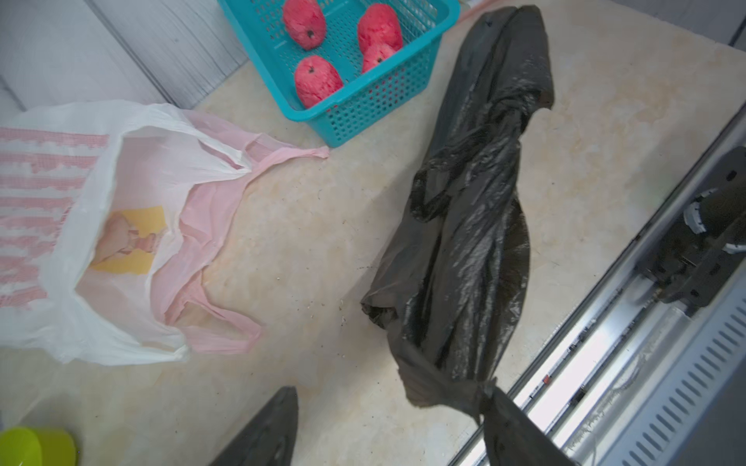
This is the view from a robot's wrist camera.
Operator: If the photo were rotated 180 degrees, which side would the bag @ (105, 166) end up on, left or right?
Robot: right
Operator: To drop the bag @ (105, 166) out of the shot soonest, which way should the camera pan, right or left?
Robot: right
